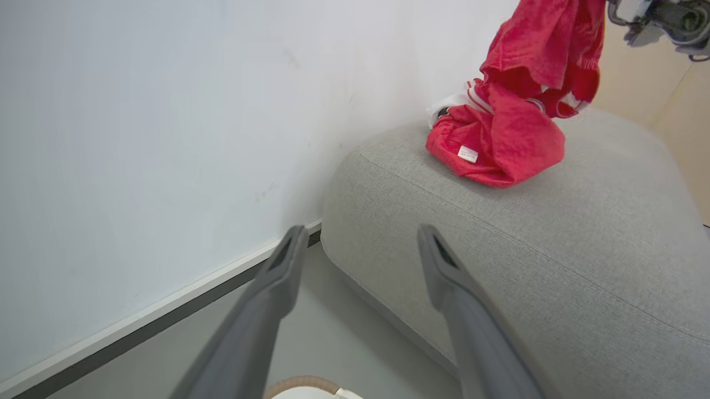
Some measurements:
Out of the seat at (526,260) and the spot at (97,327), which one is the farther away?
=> The spot at (97,327).
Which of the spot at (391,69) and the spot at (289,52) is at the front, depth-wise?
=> The spot at (289,52).
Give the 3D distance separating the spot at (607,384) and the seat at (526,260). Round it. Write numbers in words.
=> Six inches.
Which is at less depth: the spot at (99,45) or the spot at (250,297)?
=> The spot at (250,297).
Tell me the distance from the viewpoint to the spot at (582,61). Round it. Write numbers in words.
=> Twelve inches.
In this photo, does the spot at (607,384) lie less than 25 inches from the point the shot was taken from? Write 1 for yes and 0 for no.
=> 1
